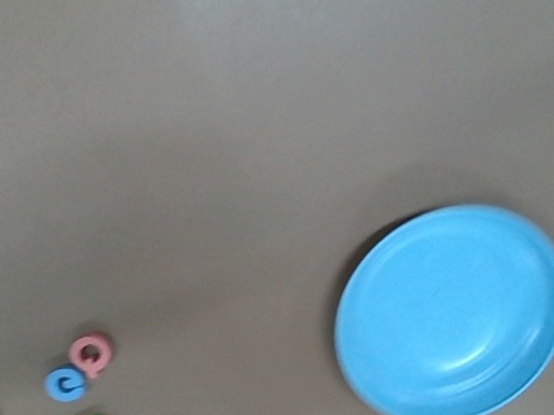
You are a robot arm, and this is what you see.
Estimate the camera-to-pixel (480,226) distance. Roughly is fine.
Estimated at 48 cm.
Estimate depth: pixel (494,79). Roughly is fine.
I'd say 46 cm.
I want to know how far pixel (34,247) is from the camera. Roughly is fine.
It's about 44 cm away.
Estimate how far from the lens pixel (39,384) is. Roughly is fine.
Roughly 47 cm.
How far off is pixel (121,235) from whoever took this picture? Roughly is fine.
That's 45 cm.
